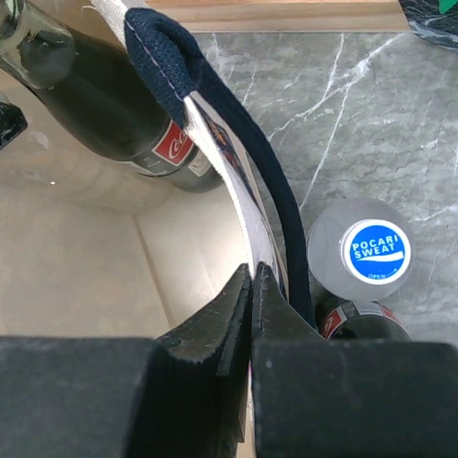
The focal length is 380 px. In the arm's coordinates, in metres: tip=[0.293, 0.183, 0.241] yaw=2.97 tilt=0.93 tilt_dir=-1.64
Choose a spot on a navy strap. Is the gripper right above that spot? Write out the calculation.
Navy strap: at (166, 54)
Going straight down, the gripper lands at: (294, 255)
Gap right in the image ~ -0.024 m
Gap up in the image ~ 0.073 m
Image right, in the arm's axes = (cos(yaw), sin(yaw)) = (cos(2.97), sin(2.97)) = (-0.985, 0.171)
Image up, in the arm's axes = (-sin(yaw), cos(yaw)) = (-0.171, -0.985)
Move = gap right * image right + gap up * image up = -0.024 * (-0.985, 0.171) + 0.073 * (-0.171, -0.985) = (0.011, -0.076) m
Goal = tip + move = (0.293, 0.183) + (0.011, -0.076) = (0.304, 0.107) m
Distance to move = sqrt(0.011**2 + (-0.076)**2) = 0.077 m
Lined up (within 0.02 m)? 0.077 >= 0.02, so no
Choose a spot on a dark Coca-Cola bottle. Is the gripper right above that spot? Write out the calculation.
Dark Coca-Cola bottle: at (83, 76)
Going straight down, the gripper lands at: (294, 255)
Gap right in the image ~ -0.074 m
Gap up in the image ~ 0.083 m
Image right, in the arm's axes = (cos(yaw), sin(yaw)) = (cos(2.97), sin(2.97)) = (-0.985, 0.171)
Image up, in the arm's axes = (-sin(yaw), cos(yaw)) = (-0.171, -0.985)
Move = gap right * image right + gap up * image up = -0.074 * (-0.985, 0.171) + 0.083 * (-0.171, -0.985) = (0.059, -0.094) m
Goal = tip + move = (0.293, 0.183) + (0.059, -0.094) = (0.352, 0.089) m
Distance to move = sqrt(0.059**2 + (-0.094)**2) = 0.111 m
Lined up (within 0.02 m)? 0.111 >= 0.02, so no
